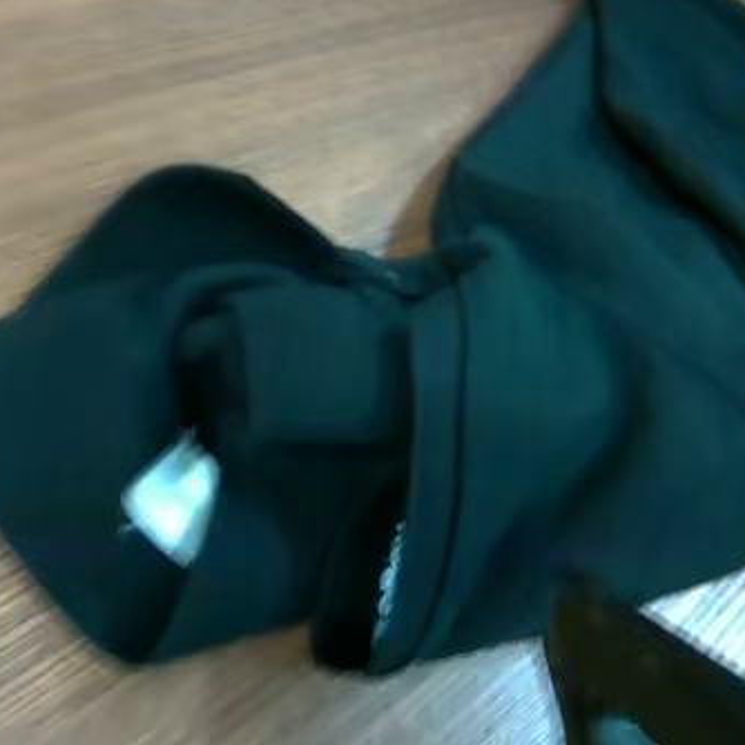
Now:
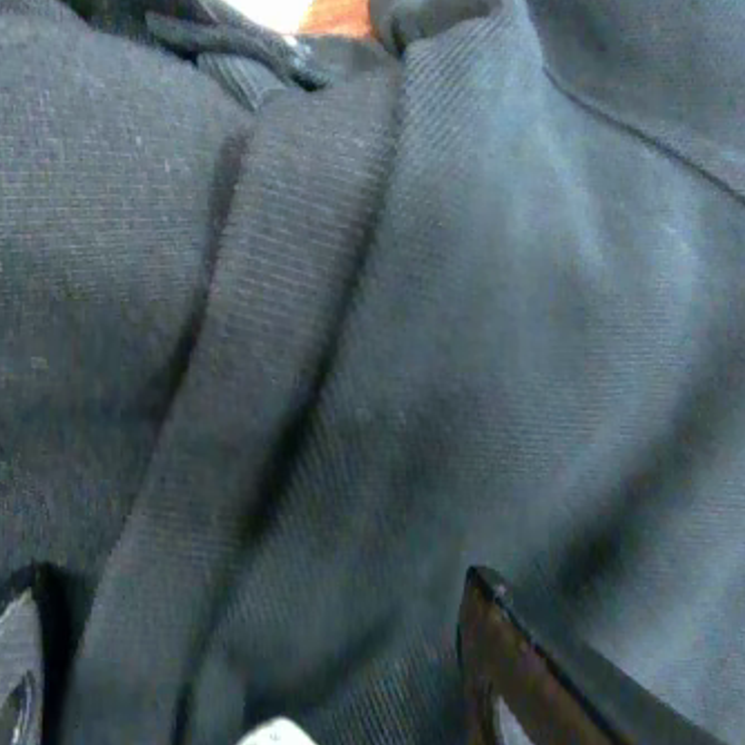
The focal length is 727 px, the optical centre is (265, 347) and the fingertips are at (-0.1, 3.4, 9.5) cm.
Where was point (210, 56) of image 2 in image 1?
[354, 282]
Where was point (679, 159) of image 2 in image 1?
[600, 311]
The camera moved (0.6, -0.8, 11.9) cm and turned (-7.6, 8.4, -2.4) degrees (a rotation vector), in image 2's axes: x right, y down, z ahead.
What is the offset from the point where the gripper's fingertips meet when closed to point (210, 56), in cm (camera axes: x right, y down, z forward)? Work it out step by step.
Match in image 1: (354, 282)
Lens distortion: small
Corrected for the turn = (354, 282) rotated by (7.6, -8.4, 2.4) degrees = (252, 185)
Shift in y = 185 - 56 = 129 px
Pixels from centre = 185 - 347 = -162 px
Depth = (focal length * move down - pixels from centre * move ahead) / shift = (727 * (-0.8) - (-162) * 11.9) / 129 = (-581.6 - (-1927.8)) / 129 = 1346.2 / 129 = 10.4 cm
Right of the camera = (x - centre x) * depth / focal length = (210 - 265) * 10.4 / 727 = -0.8 cm
Down from the camera = (y - centre y) * depth / focal length = (56 - 347) * 10.4 / 727 = -4.2 cm
Offset = (right, down, depth) - fingertips = (-0.8, -4.2, 10.4) - (-0.1, 3.4, 9.5) = (-0.7, -7.6, 0.9) cm
Between the fingers? no
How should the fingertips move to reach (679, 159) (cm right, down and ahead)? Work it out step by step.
Match in image 1: (600, 311)
Lens distortion: small
Corrected for the turn = (600, 311) rotated by (7.6, -8.4, 2.4) degrees = (485, 229)
Shift in x = 485 - 679 = -194 px
Pixels from centre = 485 - 265 = 220 px
Depth = (focal length * move right - pixels from centre * move ahead) / shift = (727 * 0.6 - 220 * 11.9) / (-194) = (436.2 - 2618) / (-194) = -2181.8 / (-194) = 11.2 cm
Right of the camera = (x - centre x) * depth / focal length = (679 - 265) * 11.2 / 727 = 6.4 cm
Down from the camera = (y - centre y) * depth / focal length = (159 - 347) * 11.2 / 727 = -2.9 cm
Offset = (right, down, depth) - fingertips = (6.4, -2.9, 11.2) - (-0.1, 3.4, 9.5) = (6.5, -6.3, 1.7) cm
Between the fingers? no
